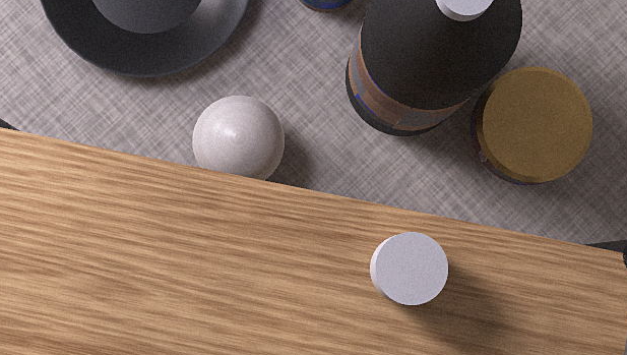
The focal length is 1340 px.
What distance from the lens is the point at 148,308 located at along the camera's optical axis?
69.4 centimetres

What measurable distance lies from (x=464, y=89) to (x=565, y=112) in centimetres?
22.4

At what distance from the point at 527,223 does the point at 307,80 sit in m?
0.196

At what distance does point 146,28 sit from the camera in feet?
3.284

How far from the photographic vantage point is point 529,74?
97.8 centimetres

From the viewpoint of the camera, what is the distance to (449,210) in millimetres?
1003

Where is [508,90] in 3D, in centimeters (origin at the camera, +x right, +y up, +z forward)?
(14.1, 6.3, 97.7)

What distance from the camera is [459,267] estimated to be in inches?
27.66

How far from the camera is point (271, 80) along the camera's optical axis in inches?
39.60

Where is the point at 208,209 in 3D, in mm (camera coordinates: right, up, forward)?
(-55, -16, 700)

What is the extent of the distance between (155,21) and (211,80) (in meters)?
0.061

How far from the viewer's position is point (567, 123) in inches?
38.44

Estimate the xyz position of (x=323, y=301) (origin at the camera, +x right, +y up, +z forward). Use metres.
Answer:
(0.005, -0.064, 0.698)

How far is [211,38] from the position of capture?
3.251 feet

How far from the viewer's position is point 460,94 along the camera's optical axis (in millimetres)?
790
